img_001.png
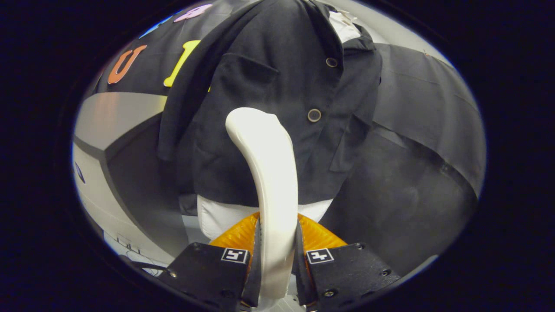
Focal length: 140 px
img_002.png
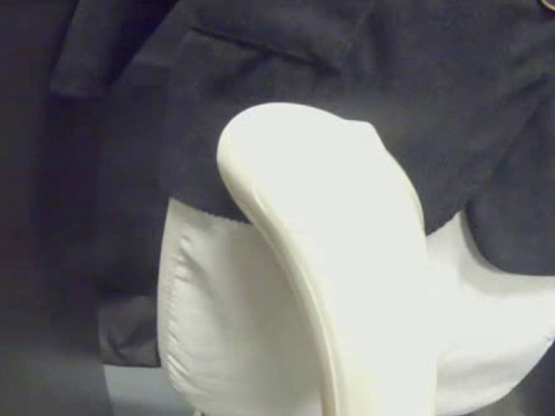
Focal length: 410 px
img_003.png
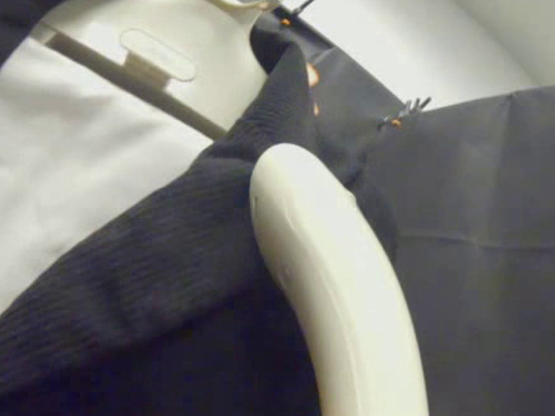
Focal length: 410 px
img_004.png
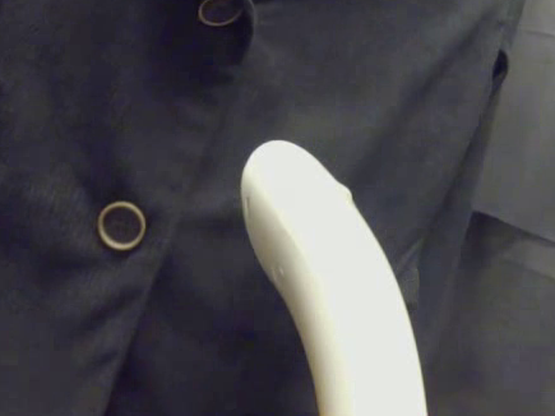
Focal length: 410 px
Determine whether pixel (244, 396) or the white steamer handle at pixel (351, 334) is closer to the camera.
the white steamer handle at pixel (351, 334)
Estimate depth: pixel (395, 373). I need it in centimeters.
10.3 centimeters
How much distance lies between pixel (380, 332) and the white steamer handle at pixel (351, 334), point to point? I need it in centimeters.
0.9 centimeters
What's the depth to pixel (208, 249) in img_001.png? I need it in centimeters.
5.7 centimeters
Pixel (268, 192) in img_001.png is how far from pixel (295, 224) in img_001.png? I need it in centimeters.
4.0 centimeters
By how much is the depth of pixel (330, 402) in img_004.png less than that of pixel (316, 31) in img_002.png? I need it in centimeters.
7.1 centimeters
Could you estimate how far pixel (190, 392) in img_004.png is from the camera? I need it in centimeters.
18.8 centimeters
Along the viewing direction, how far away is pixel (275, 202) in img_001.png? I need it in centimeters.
11.1 centimeters
